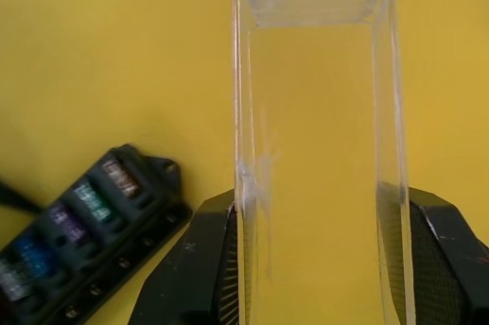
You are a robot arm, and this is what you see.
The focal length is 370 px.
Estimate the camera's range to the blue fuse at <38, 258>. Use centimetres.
around 16.0 cm
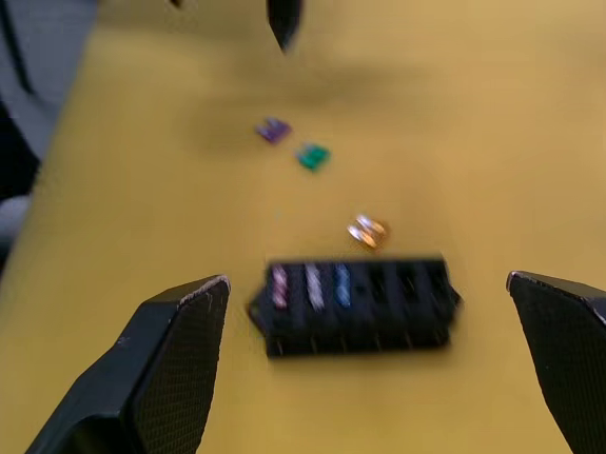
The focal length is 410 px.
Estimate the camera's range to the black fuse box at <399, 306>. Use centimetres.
around 18.8 cm
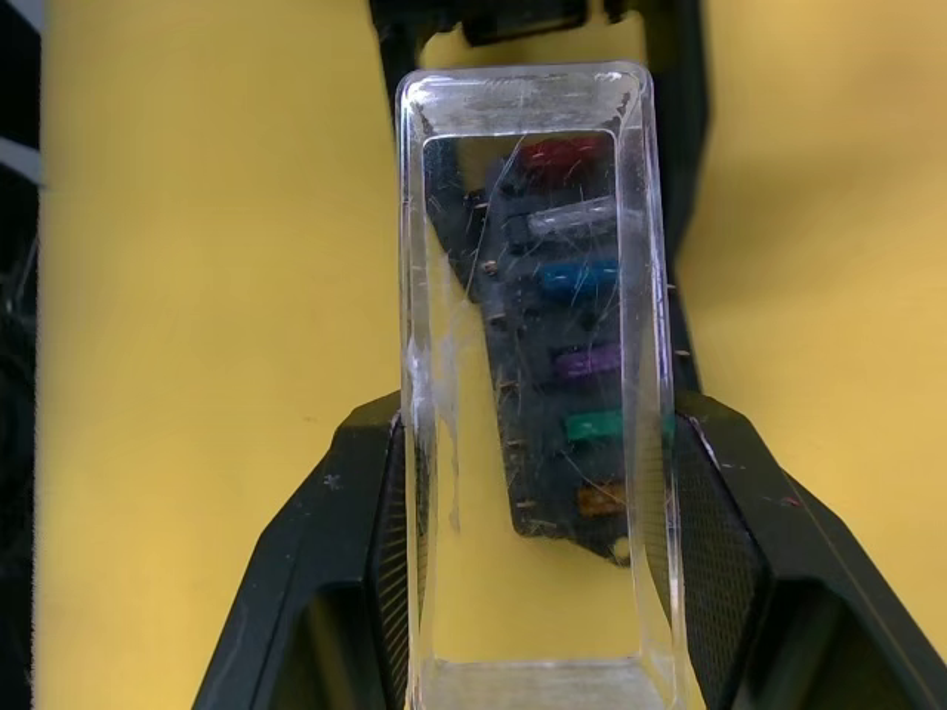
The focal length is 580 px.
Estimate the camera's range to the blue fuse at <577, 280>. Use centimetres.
around 10.2 cm
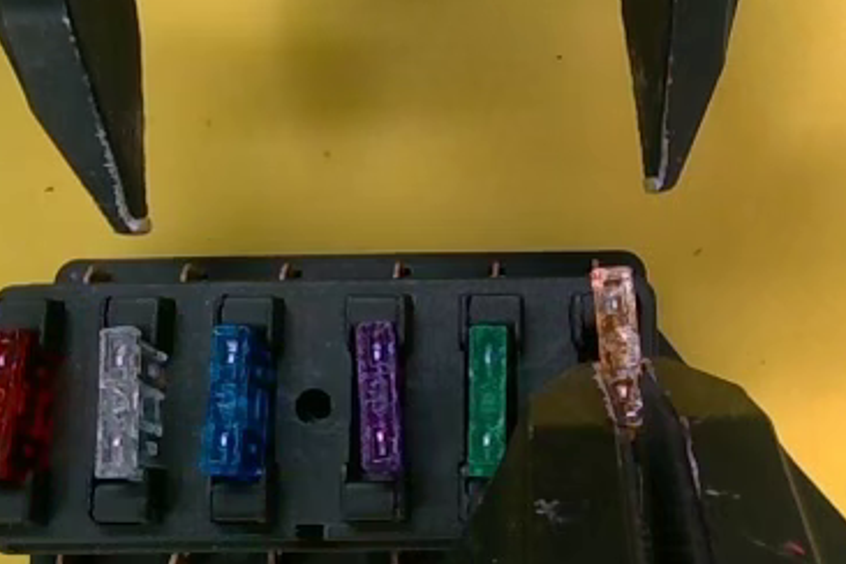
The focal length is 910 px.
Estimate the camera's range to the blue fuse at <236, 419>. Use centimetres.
around 11.9 cm
